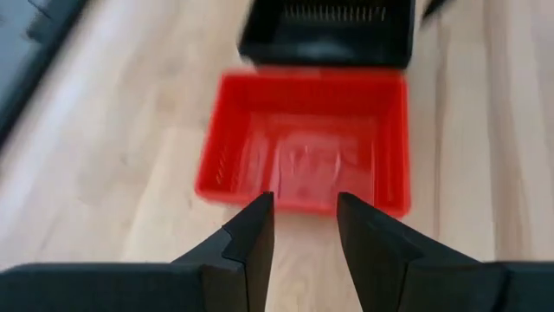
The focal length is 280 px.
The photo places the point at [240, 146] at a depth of twenty-seven centimetres.
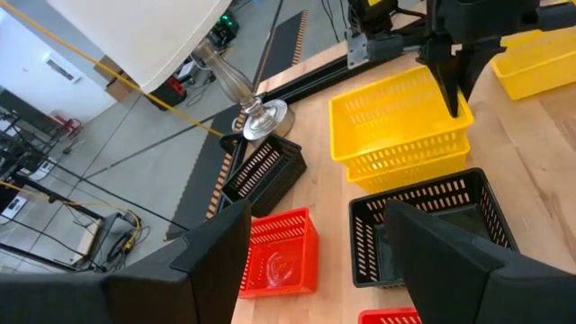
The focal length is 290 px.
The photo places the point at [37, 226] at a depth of three hundred twenty-nine centimetres.
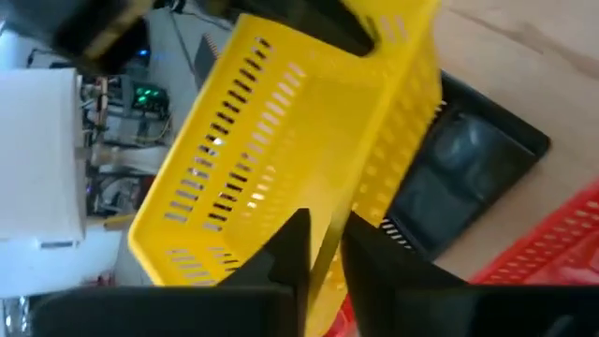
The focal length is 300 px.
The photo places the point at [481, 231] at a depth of twenty-five centimetres.
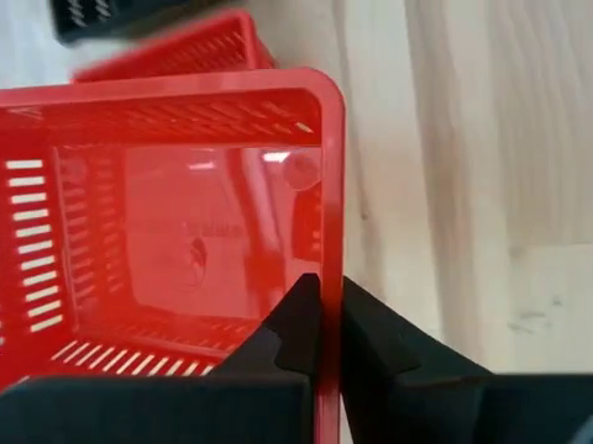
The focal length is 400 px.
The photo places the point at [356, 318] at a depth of eight centimetres.
